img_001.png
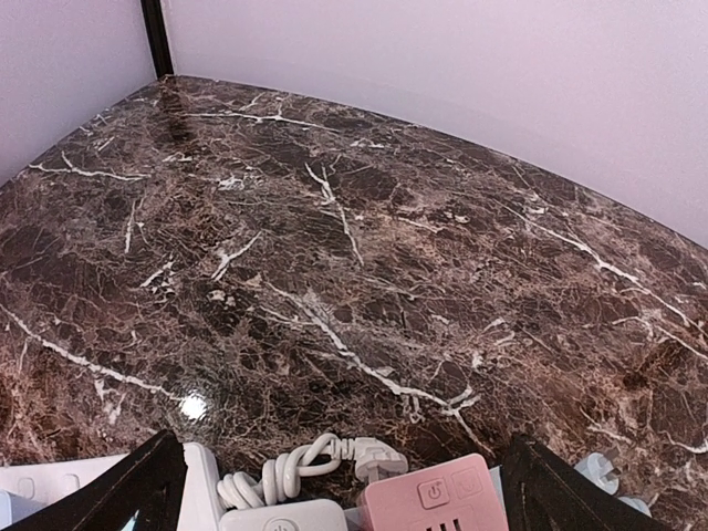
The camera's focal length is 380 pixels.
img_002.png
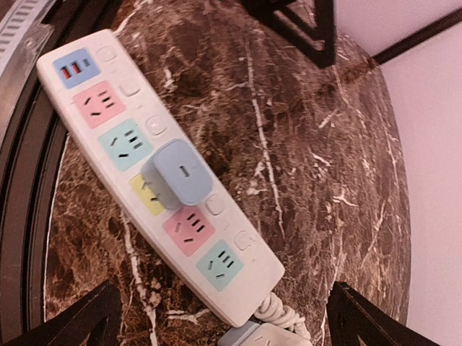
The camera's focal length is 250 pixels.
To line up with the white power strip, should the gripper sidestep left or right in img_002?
Left.
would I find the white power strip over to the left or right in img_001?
Left.
